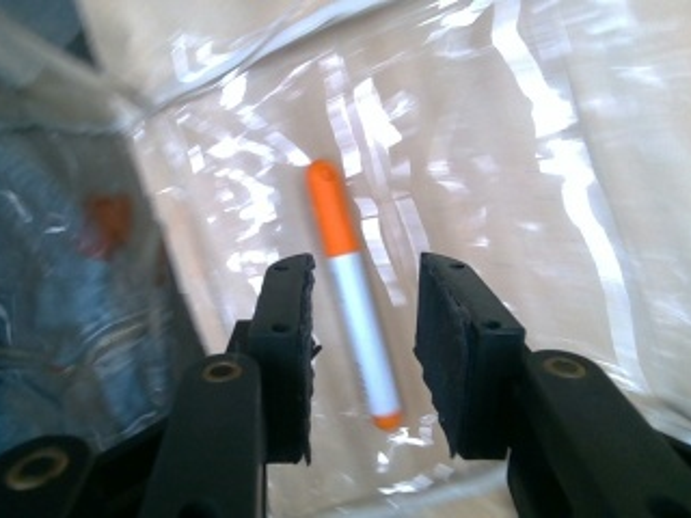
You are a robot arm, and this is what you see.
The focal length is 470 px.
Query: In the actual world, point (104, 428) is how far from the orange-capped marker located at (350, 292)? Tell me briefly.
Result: Approximately 164 millimeters.
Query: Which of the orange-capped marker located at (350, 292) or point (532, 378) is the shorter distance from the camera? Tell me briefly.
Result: Should be point (532, 378).
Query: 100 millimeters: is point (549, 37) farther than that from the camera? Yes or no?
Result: yes
